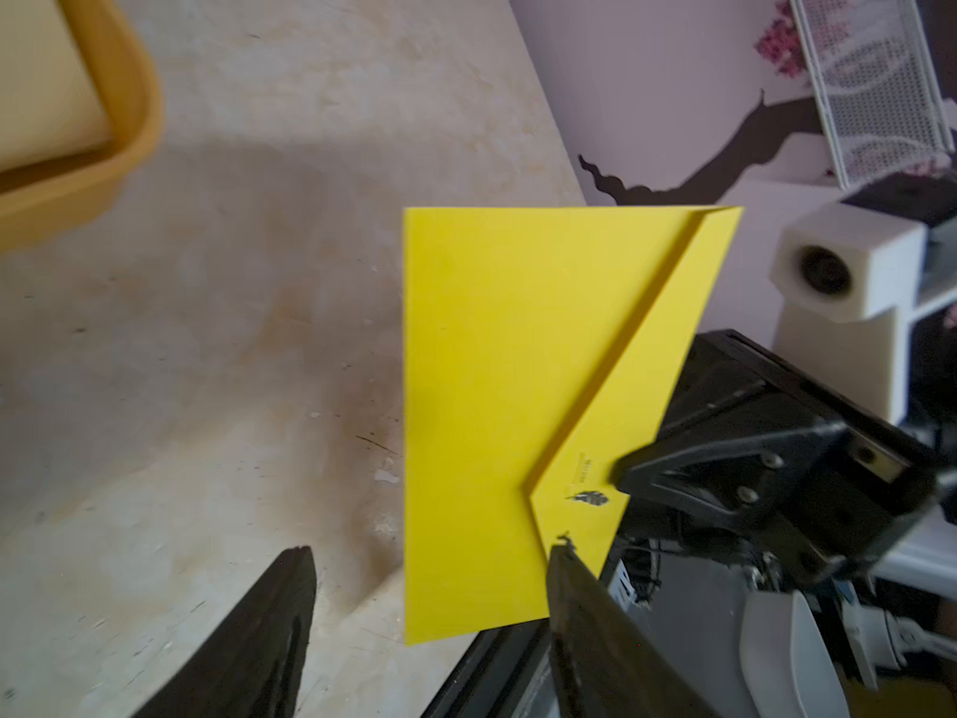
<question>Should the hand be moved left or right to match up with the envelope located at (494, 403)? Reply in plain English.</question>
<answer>To reach the envelope located at (494, 403), the hand has to go right.</answer>
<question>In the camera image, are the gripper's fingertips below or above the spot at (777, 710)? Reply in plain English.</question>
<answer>The gripper's fingertips appear above the spot at (777, 710) in the camera image.</answer>
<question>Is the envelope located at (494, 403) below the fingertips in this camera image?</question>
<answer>No.</answer>
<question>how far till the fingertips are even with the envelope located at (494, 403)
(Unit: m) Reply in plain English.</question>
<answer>In the gripper's forward direction, the gap from the tips to the envelope located at (494, 403) measures 0.06 metres.</answer>
